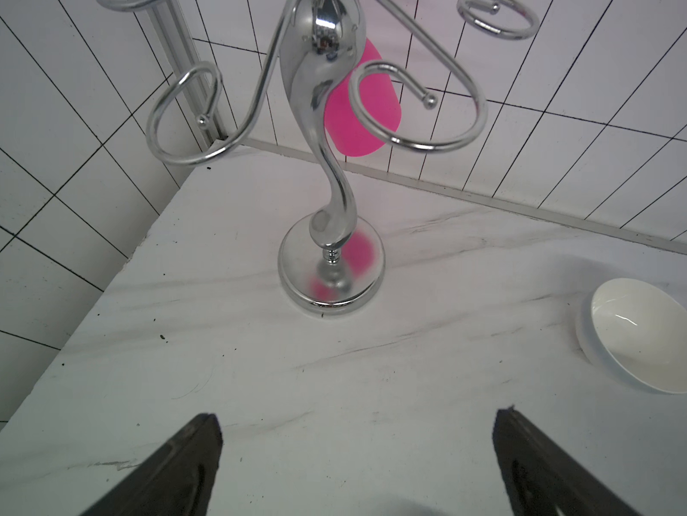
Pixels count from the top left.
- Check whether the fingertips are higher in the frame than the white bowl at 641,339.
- no
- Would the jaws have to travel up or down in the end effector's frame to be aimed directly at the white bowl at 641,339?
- down
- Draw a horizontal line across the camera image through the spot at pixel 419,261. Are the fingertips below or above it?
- below
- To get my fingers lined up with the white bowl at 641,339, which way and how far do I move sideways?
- 35.8 centimeters to the right
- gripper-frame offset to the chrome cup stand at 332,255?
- 1.7 centimeters to the left, 7.3 centimeters down, 26.6 centimeters forward
